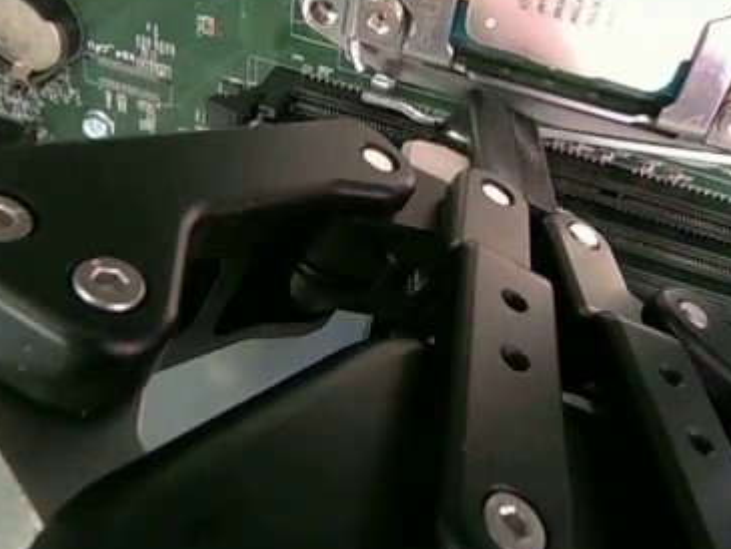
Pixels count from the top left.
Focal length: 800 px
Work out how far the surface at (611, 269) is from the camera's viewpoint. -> 12.4 centimeters
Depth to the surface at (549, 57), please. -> 13.8 centimeters
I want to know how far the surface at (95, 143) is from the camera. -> 8.9 centimeters
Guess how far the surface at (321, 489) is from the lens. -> 7.2 centimeters
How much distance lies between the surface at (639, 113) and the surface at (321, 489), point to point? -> 10.3 centimeters
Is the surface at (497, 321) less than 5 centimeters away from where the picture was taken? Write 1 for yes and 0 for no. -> 0
